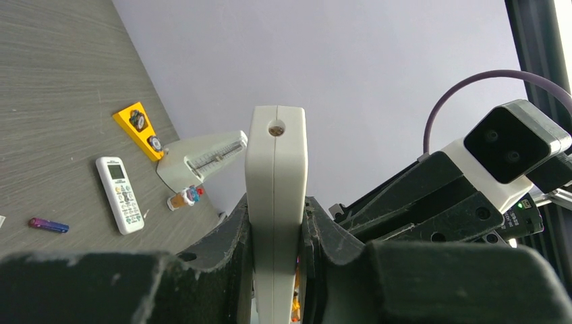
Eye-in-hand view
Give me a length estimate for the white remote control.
about 0.132 meters

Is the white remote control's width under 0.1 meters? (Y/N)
Y

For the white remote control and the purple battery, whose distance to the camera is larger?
the white remote control

